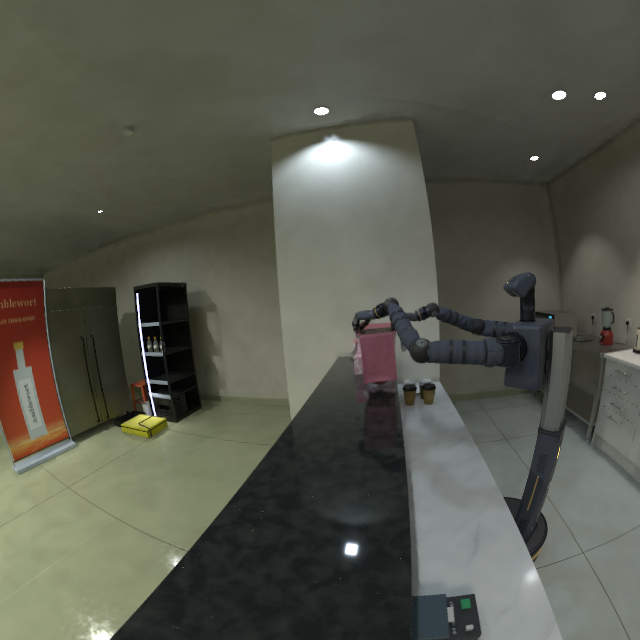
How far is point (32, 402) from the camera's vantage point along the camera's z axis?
196.0 centimetres

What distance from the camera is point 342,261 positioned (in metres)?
2.18

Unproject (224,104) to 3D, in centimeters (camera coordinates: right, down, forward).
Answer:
(-69.5, -156.8, 160.4)

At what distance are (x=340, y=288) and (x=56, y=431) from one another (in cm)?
363.4

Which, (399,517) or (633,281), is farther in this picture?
(633,281)

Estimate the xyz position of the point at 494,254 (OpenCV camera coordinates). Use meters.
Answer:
(2.297, -0.862, 3.243)

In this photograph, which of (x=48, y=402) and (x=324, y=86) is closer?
(x=324, y=86)

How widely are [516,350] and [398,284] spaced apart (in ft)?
4.30

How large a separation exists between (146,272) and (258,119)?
12.230 ft

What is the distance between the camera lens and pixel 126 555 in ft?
3.65

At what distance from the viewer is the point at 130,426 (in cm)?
292.9

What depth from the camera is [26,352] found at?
1.97m

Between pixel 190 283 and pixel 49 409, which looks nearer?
pixel 49 409

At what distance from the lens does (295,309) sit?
7.532 feet

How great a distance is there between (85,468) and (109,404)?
1.30 meters

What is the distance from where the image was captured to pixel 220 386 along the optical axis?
14.063 feet

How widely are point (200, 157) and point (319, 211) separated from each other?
138.2 centimetres

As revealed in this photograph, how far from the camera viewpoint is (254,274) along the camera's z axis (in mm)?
3982

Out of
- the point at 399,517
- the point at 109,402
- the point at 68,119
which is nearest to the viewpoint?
the point at 399,517

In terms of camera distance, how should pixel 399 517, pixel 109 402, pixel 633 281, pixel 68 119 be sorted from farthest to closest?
1. pixel 109 402
2. pixel 633 281
3. pixel 68 119
4. pixel 399 517

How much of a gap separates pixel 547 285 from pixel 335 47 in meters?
3.79

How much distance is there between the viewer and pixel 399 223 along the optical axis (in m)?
2.06

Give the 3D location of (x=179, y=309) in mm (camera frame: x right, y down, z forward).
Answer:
(-2076, -155, 3908)
